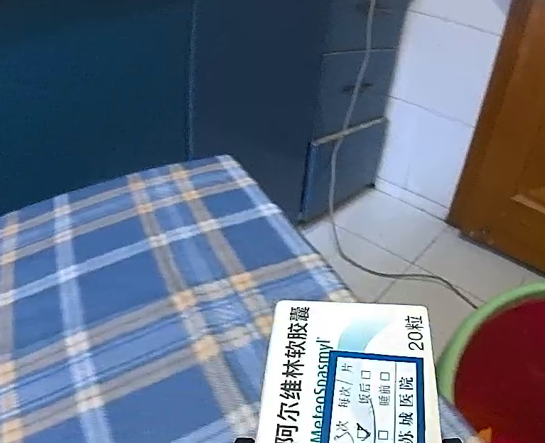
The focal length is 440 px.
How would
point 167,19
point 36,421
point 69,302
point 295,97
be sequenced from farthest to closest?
point 295,97, point 167,19, point 69,302, point 36,421

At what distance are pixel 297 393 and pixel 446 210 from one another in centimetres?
136.3

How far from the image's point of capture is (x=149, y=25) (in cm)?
61.6

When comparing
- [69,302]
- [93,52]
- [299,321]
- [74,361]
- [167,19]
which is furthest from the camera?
[167,19]

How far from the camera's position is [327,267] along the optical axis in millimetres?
274

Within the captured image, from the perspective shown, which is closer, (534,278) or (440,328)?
(440,328)

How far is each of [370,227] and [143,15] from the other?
0.929 meters

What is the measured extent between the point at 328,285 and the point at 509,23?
1.070m

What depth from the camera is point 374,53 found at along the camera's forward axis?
3.733ft

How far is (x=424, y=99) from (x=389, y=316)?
1.266 metres

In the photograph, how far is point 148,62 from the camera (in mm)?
646

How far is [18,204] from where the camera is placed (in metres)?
0.560

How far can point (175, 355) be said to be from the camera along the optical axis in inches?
8.43

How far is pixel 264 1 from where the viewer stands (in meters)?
0.765

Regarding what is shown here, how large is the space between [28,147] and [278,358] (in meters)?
0.566

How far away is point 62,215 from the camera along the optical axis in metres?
0.330

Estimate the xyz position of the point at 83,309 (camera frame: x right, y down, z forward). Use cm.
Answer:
(-11.4, 4.6, 24.3)

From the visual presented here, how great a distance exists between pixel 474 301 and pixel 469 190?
350 millimetres

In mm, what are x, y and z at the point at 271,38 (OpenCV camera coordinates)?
(-15, -368, 827)

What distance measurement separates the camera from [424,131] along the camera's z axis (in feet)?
4.253

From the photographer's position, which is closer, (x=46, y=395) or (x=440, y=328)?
(x=46, y=395)

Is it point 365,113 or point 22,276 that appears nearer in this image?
point 22,276

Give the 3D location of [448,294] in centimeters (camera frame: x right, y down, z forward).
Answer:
(45.9, 18.3, 107.8)
